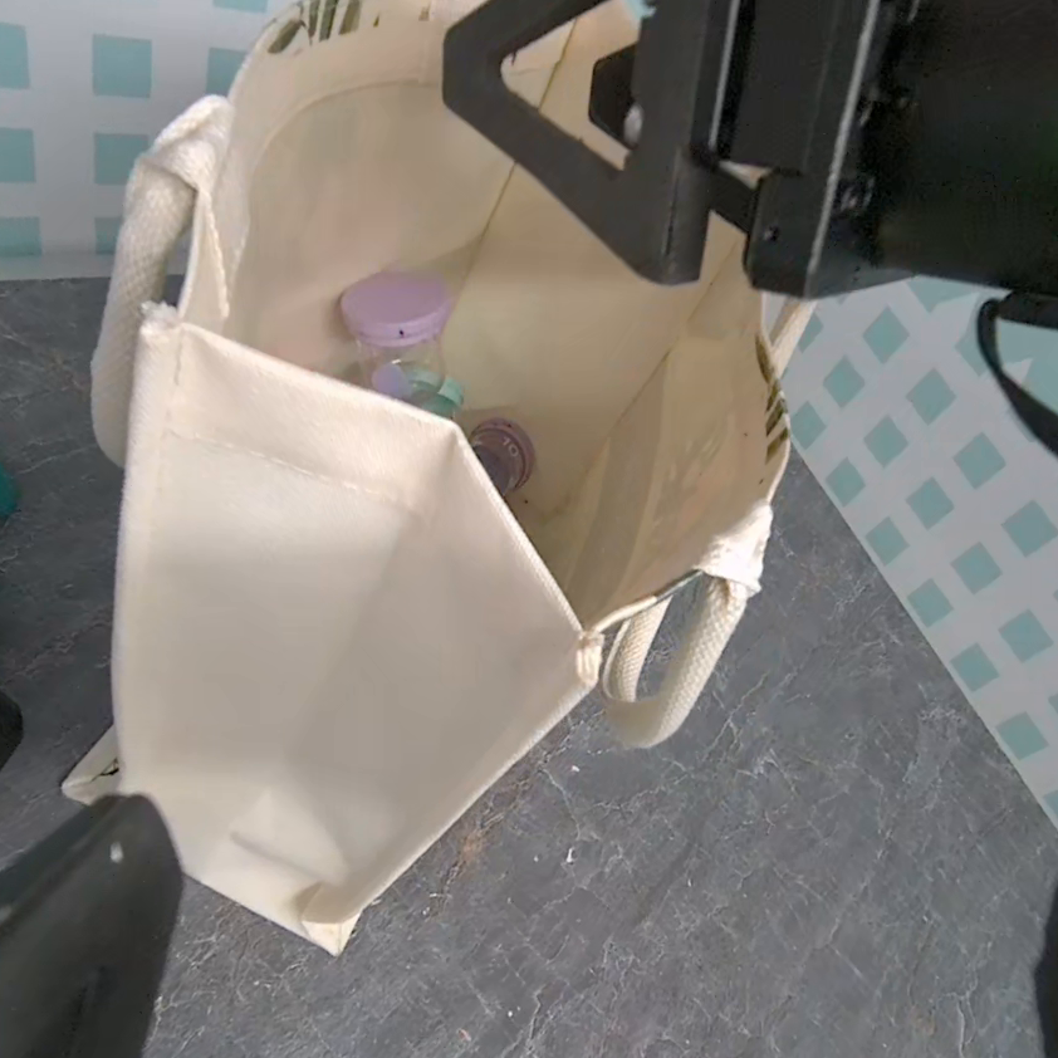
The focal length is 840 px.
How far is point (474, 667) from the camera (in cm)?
21.1
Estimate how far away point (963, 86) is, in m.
0.157
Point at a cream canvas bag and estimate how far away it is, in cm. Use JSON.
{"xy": [363, 623], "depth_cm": 22.6}
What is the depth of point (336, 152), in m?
0.300
